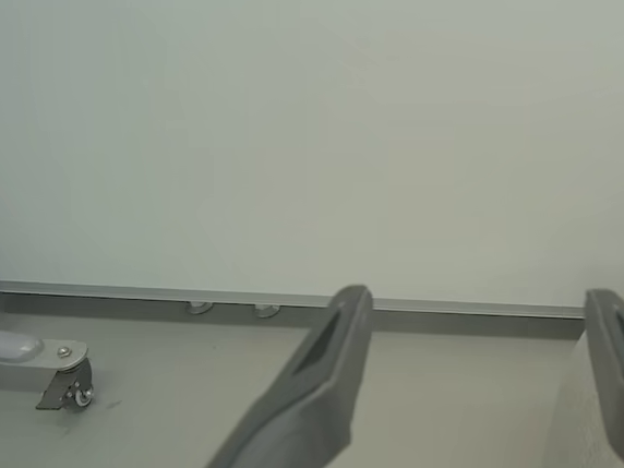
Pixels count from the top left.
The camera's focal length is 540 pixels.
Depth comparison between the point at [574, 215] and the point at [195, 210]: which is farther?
The point at [195, 210]

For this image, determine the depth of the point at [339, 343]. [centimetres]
9.3cm

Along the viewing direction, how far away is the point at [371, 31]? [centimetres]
53.8cm

